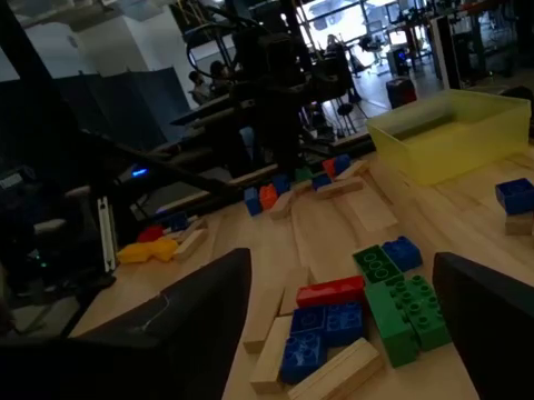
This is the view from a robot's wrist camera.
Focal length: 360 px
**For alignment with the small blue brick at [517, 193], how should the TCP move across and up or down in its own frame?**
right 193 millimetres; down 63 millimetres

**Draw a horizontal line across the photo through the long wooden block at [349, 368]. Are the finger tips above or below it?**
above

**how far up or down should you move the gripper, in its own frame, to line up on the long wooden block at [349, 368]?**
down 155 millimetres

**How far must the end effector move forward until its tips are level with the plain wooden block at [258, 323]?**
193 millimetres

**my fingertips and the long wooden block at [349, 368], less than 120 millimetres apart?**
nope

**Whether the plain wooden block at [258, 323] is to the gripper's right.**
nope

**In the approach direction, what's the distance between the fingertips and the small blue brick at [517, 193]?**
244 millimetres

